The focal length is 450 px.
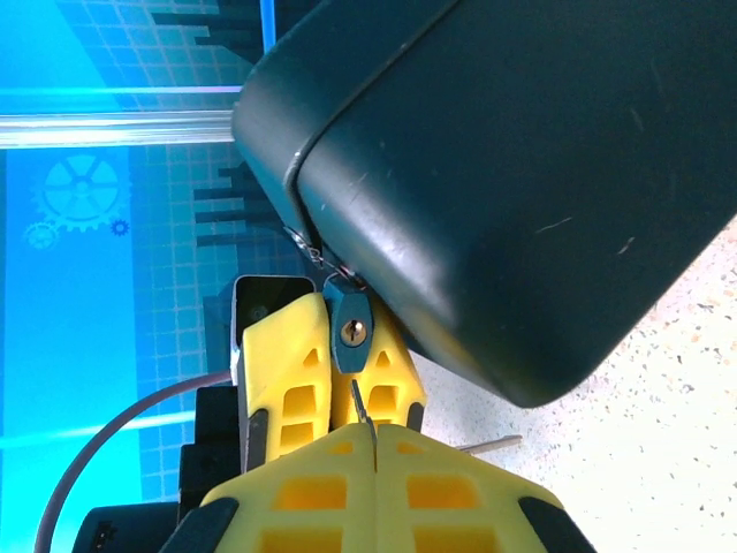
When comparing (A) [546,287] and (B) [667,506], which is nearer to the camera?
(A) [546,287]

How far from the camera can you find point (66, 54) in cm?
62.9

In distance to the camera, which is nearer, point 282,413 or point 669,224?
point 669,224

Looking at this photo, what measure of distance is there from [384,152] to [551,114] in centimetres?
2.7

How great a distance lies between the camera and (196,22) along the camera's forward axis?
1.988 feet

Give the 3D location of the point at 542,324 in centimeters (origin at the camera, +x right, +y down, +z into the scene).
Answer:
(2.9, 0.7, 7.4)

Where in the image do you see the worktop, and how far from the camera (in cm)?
(656, 461), 20.0 cm

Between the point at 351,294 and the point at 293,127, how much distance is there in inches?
2.52

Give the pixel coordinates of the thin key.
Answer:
(361,403)

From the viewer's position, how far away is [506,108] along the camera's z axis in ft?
0.232

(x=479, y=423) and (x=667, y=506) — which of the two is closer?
(x=667, y=506)

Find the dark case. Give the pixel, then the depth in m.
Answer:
(518, 173), 0.071 m

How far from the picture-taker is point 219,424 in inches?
7.20

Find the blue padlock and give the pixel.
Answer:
(351, 330)

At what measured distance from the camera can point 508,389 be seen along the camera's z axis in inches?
3.30

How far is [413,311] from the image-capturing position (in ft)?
0.305

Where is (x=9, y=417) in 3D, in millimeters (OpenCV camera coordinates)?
(-547, 207, 677)

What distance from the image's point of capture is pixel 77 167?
0.766 m

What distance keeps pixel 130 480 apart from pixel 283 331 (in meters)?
0.711

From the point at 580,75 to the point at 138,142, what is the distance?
2.846 feet

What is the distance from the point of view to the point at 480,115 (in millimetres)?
71
